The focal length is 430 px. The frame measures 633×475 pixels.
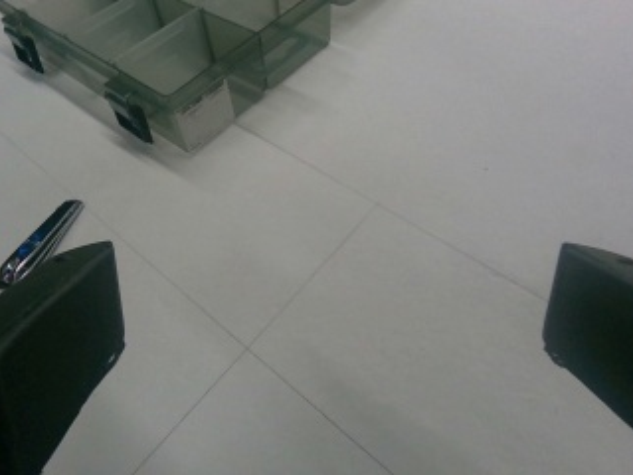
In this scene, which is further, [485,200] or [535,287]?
[485,200]

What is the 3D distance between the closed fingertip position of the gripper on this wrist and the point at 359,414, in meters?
0.08

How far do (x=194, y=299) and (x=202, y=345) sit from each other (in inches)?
0.87

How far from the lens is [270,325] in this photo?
0.603ft

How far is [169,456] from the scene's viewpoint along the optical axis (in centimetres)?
15.8

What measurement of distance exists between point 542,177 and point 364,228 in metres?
0.09

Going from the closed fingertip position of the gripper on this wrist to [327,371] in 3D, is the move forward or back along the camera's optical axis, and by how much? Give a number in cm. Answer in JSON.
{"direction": "forward", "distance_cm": 6.0}

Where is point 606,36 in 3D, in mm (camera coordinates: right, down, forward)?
(178, -123, 274)

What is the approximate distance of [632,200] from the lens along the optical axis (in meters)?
0.21

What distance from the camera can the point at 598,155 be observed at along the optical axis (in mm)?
224

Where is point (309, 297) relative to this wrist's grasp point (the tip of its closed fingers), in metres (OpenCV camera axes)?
(-0.005, 0.020, 0.077)

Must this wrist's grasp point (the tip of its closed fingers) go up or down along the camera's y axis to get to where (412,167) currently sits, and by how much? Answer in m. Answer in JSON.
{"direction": "up", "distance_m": 0.043}

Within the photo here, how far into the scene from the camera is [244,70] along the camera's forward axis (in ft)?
0.75

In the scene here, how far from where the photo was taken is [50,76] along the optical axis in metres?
0.28

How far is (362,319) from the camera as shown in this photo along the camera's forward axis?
0.18 metres

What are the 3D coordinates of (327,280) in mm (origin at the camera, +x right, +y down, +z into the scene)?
(5, 19, 194)

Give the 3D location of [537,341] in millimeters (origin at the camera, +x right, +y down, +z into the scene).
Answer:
(87, 41, 176)

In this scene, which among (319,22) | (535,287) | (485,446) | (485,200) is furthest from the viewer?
(319,22)

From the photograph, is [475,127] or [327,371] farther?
[475,127]

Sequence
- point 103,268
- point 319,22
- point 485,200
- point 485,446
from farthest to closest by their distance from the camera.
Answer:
point 319,22, point 485,200, point 485,446, point 103,268

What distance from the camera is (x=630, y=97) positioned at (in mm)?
245

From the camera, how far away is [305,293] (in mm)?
191

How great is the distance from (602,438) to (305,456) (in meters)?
0.10

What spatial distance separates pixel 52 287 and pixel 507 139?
0.746 feet

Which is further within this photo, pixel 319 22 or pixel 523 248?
pixel 319 22

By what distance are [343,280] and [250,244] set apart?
48 millimetres

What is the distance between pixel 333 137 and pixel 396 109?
0.04 metres
